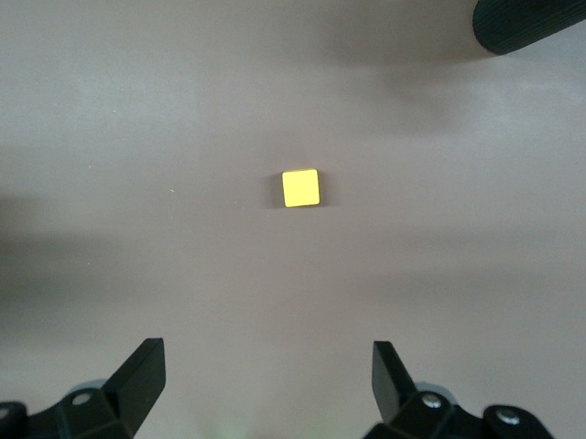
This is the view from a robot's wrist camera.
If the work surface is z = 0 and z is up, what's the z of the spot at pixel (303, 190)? 49 millimetres
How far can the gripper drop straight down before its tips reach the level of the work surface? 406 millimetres
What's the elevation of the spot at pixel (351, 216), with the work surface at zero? 0 millimetres
